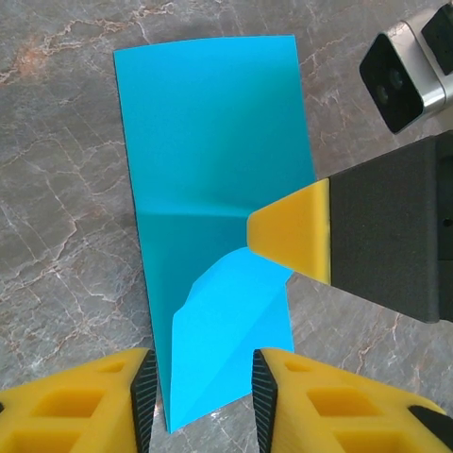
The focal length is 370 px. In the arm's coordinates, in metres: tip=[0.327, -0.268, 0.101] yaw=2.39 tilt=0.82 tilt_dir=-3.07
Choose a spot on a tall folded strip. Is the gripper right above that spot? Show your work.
Tall folded strip: at (209, 151)
Spot straight below the gripper: (89, 324)
Error right in the picture ≈ 0.054 m
Error up in the picture ≈ 0.084 m
Picture right, in the arm's axes = (cos(yaw), sin(yaw)) = (cos(2.39), sin(2.39)) = (-0.731, 0.683)
Picture up, in the arm's axes = (-sin(yaw), cos(yaw)) = (-0.683, -0.731)
Move = error right · picture right + error up · picture up = 0.054 · (-0.731, 0.683) + 0.084 · (-0.683, -0.731) = (-0.097, -0.025) m
Target = tip + move = (0.327, -0.268) + (-0.097, -0.025) = (0.230, -0.293) m
Distance to move = √((-0.097)² + (-0.025)²) = 0.100 m
Lined up (within 0.02 m)? 0.100 ≥ 0.02, so no
